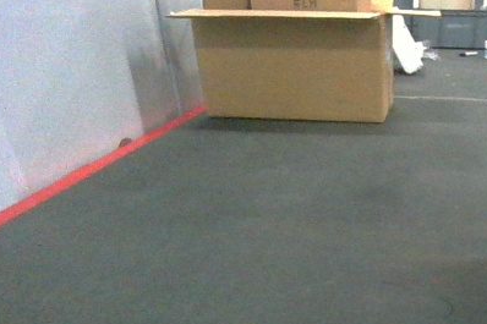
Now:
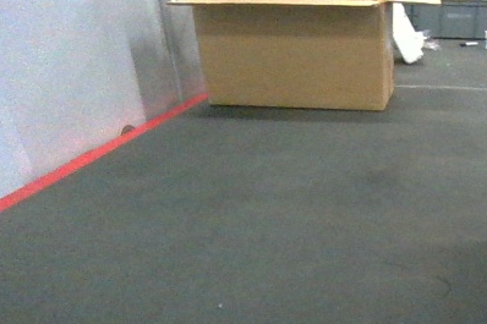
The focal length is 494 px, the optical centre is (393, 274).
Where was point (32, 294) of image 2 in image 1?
[22, 315]
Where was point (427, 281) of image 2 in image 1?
[428, 302]
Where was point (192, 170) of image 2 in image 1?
[189, 184]
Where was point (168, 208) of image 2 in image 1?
[164, 224]
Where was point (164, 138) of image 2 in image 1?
[162, 151]
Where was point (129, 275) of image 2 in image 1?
[122, 296]
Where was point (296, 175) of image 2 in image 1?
[295, 189]
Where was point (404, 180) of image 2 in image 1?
[404, 194]
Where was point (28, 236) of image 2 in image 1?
[20, 254]
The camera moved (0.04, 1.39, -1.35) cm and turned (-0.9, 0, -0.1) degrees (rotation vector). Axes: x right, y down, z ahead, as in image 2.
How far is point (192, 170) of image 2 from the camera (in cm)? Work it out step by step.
In image 1: (189, 184)
Lens distortion: small
Corrected for the turn = (189, 184) rotated by (0.9, 0, 0.1) degrees = (189, 176)
Disparity in y = 176 - 170 = 6 px, too small to triangulate
Depth ≈ 84.3 cm
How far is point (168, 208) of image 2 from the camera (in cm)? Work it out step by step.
In image 1: (164, 224)
Lens distortion: small
Corrected for the turn = (164, 224) rotated by (0.9, 0, 0.1) degrees = (164, 216)
Disparity in y = 216 - 208 = 8 px, too small to triangulate
Depth ≈ 70.7 cm
